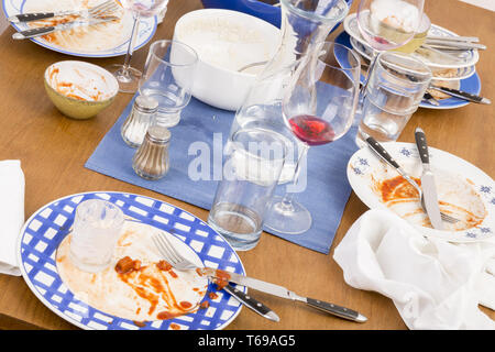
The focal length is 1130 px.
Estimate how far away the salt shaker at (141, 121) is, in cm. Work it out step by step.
Edges: (151, 97), (128, 145)
True span across the line of sight ≈ 7.7 cm
Span in pixels = √((151 - 128)² + (145 - 97)²) = 53 px
Depth = focal length × true span / span in pixels = 1130 × 7.7 / 53 = 164.2 cm
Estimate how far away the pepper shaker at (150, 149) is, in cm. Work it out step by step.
Edges: (152, 125), (152, 180)
True span across the line of sight ≈ 7.6 cm
Span in pixels = 180 - 125 = 55 px
Depth = focal length × true span / span in pixels = 1130 × 7.6 / 55 = 156.1 cm
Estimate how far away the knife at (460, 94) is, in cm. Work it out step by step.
Edges: (429, 85), (490, 104)
True span across the line of sight ≈ 10.9 cm
Span in pixels = √((490 - 429)² + (104 - 85)²) = 64 px
Depth = focal length × true span / span in pixels = 1130 × 10.9 / 64 = 192.5 cm
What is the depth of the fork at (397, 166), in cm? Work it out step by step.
Edges: (365, 138), (453, 223)
True span across the line of sight ≈ 18.6 cm
Span in pixels = √((453 - 365)² + (223 - 138)²) = 122 px
Depth = focal length × true span / span in pixels = 1130 × 18.6 / 122 = 172.3 cm
